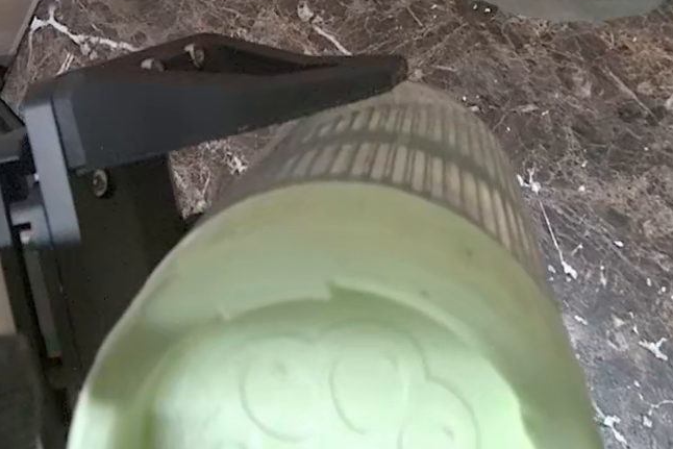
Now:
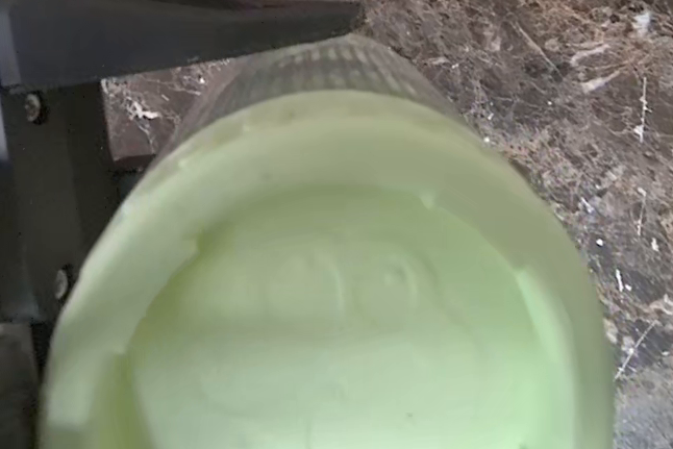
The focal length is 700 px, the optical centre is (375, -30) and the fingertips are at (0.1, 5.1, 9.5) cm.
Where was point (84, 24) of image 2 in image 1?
[142, 101]
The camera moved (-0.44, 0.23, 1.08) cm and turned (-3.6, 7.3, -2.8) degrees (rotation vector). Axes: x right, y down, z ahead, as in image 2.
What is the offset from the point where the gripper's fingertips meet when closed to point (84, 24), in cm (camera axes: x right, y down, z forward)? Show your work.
Match in image 1: (142, 101)
Lens distortion: small, but non-square pixels can throw off triangulation
Estimated depth ≈ 15.5 cm
Right of the camera = (x - centre x) × depth / focal length = (84 - 375) × 15.5 / 700 = -6.4 cm
Down from the camera = (y - centre y) × depth / focal length = (24 - (-30)) × 15.5 / 700 = 1.2 cm
Offset = (right, down, depth) - fingertips = (-6.4, 1.2, 15.5) - (0.1, 5.1, 9.5) = (-6.5, -3.9, 6.0) cm
Would closing now pinch that exact spot? no
